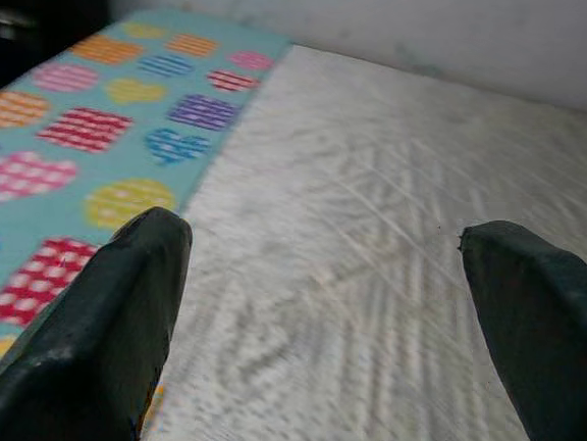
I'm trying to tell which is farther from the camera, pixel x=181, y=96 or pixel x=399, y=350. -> Pixel x=181, y=96
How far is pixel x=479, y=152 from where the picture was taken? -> 98.4 centimetres
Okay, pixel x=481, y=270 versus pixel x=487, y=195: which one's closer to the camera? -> Pixel x=481, y=270
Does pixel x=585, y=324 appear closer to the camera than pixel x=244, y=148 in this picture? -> Yes
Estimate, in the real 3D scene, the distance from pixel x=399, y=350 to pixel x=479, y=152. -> 63.5 centimetres
